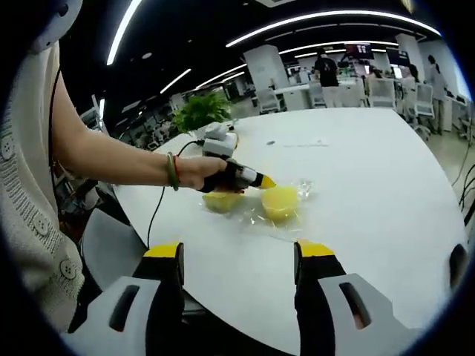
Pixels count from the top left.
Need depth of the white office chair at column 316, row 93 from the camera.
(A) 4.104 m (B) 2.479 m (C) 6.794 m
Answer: B
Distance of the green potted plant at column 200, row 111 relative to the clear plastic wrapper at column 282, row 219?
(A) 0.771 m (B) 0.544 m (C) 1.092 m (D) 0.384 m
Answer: A
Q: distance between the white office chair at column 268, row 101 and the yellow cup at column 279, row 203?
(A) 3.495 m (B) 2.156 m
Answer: A
